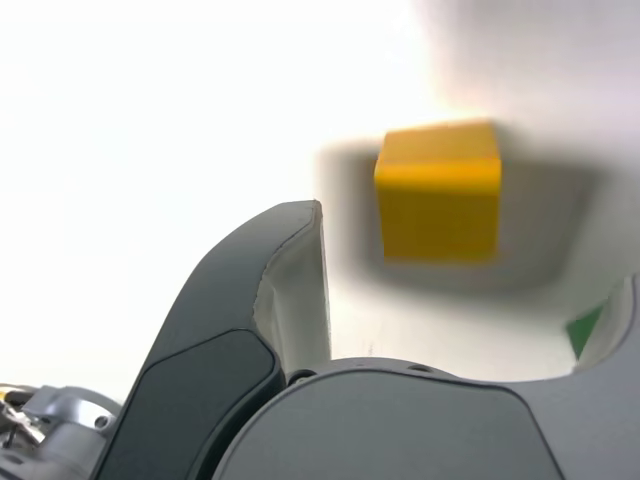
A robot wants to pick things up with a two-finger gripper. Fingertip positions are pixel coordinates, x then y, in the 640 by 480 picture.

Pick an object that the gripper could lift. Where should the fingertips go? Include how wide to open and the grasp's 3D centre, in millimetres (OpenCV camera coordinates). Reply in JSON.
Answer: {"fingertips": [[360, 184], [523, 180]], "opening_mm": 63, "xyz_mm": [49, -24, 158]}

